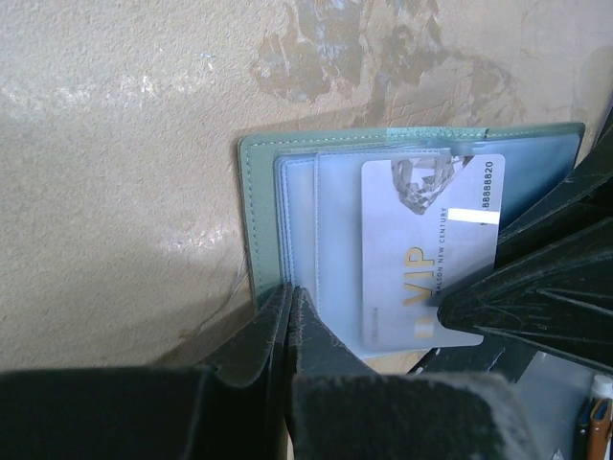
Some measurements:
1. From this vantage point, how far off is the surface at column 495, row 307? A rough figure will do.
around 6 in
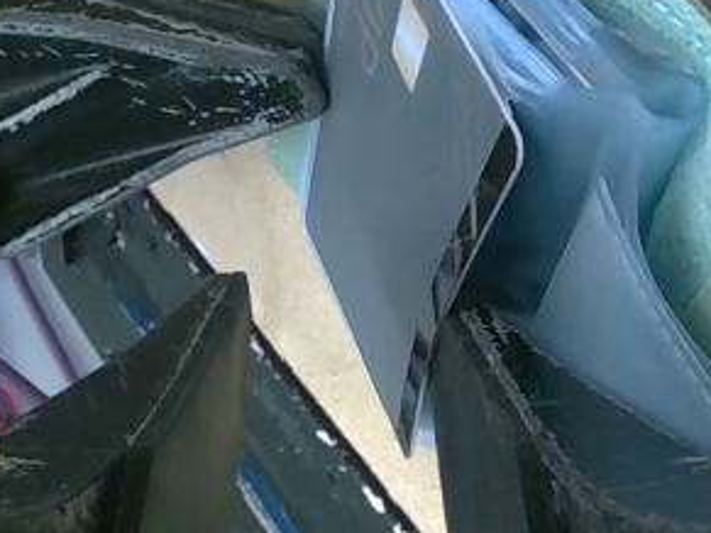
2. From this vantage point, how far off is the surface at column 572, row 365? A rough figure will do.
around 5 in
